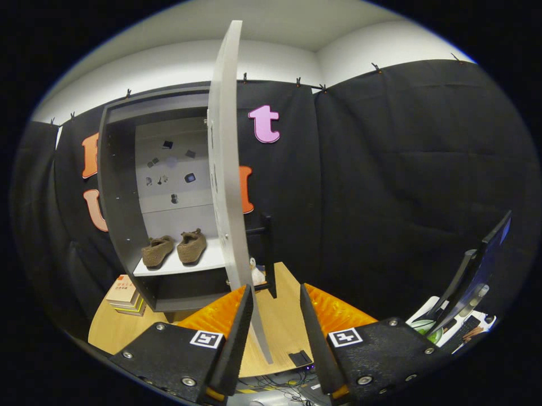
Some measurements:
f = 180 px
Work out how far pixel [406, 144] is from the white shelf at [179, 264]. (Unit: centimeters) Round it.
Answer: 105 cm or so.
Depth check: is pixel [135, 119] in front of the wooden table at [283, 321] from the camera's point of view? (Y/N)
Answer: Y.
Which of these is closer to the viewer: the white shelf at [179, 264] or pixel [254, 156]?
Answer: The white shelf at [179, 264] is closer.
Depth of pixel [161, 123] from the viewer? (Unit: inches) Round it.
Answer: Roughly 24 in from the viewpoint.
